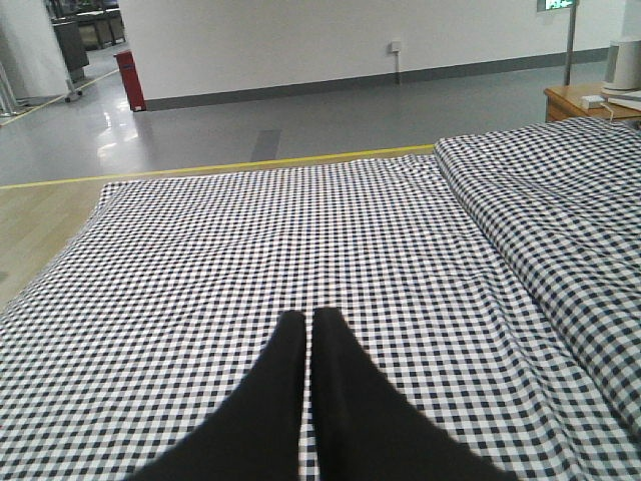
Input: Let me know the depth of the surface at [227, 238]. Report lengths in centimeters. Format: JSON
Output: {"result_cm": 111.4}
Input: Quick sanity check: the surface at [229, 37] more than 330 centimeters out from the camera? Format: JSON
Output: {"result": true}
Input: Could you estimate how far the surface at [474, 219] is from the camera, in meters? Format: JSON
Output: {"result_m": 1.059}
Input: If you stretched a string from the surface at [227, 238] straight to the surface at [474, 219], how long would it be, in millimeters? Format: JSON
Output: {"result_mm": 539}
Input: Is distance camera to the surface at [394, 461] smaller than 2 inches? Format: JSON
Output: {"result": false}
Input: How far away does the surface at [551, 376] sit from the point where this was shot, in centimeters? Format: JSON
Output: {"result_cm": 66.3}
